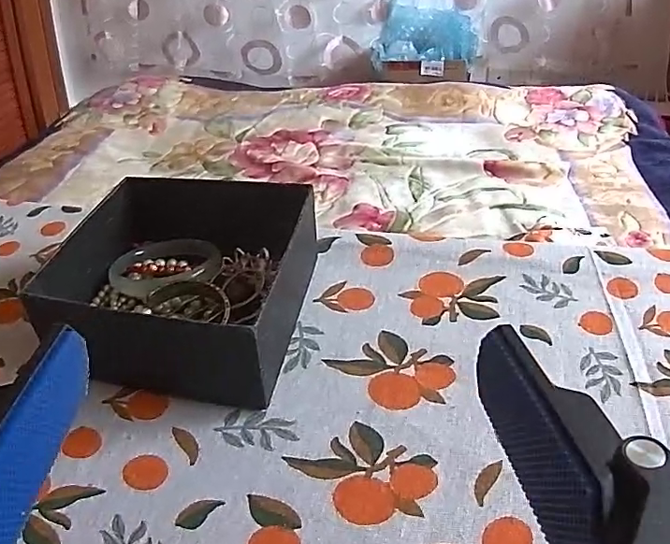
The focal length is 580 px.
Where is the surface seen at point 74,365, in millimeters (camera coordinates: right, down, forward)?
(-52, 21, 109)

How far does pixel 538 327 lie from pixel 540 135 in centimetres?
100.8

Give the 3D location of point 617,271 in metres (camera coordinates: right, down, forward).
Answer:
(0.182, 0.005, 0.342)

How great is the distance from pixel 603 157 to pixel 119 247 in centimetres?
105.6

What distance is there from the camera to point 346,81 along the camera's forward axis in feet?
6.914

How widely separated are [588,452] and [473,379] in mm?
211

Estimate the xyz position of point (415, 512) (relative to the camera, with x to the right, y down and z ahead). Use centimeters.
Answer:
(3.5, 10.2, 22.7)

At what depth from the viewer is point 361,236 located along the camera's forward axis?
0.389m

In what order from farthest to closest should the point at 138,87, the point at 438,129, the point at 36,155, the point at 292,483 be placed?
the point at 138,87
the point at 438,129
the point at 36,155
the point at 292,483

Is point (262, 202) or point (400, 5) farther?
point (400, 5)

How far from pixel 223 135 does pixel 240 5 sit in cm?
96.7

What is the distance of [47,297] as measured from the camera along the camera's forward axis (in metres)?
0.257

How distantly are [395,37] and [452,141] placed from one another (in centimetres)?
95.9

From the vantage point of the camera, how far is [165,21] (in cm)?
203.1

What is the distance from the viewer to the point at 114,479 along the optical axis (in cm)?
24.0

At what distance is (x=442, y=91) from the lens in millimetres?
1371

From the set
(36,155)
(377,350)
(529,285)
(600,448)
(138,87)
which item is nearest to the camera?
(600,448)

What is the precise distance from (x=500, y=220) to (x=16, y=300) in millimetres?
761

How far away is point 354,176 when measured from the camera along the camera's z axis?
1079 mm

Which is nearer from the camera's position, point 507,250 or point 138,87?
point 507,250

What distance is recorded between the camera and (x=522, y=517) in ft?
0.724

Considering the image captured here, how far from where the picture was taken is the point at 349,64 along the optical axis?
6.799 feet

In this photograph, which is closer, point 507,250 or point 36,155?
point 507,250
